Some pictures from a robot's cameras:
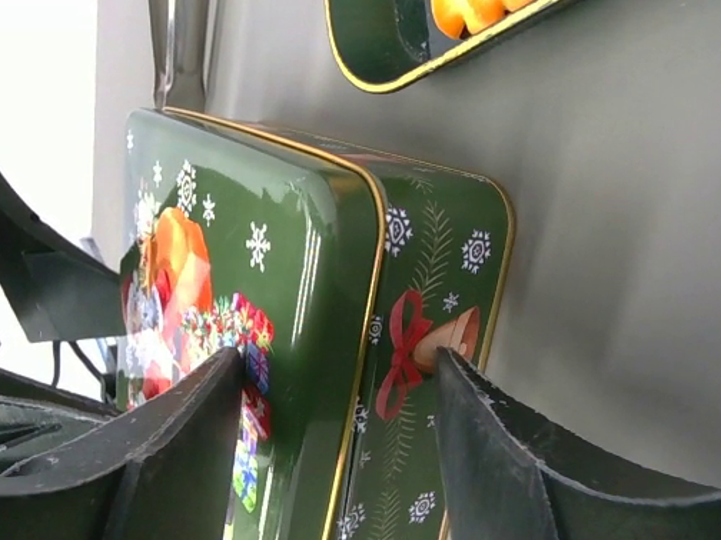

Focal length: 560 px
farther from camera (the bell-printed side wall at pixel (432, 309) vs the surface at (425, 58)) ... The surface at (425, 58).
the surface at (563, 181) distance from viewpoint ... 14cm.
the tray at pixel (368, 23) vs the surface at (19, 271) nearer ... The tray at pixel (368, 23).
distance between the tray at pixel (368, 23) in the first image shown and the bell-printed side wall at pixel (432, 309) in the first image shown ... 10cm.
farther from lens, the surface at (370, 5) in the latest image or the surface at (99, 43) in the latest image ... The surface at (99, 43) in the latest image.
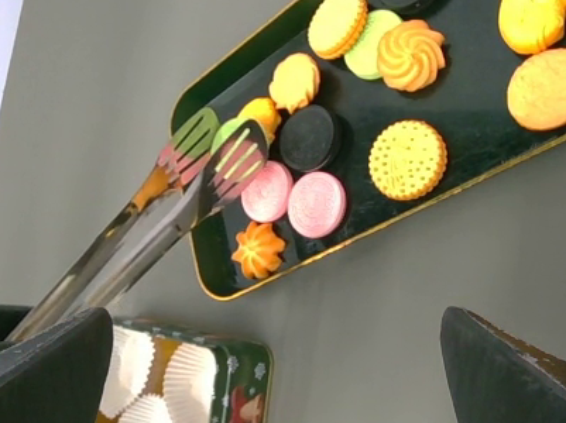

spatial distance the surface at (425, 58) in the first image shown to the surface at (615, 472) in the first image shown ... 14cm.
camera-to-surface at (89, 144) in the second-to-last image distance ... 65cm.
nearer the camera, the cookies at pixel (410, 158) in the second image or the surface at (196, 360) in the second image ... The cookies at pixel (410, 158) in the second image.
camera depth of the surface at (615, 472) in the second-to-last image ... 7cm.
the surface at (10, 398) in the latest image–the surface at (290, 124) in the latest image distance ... 31cm.
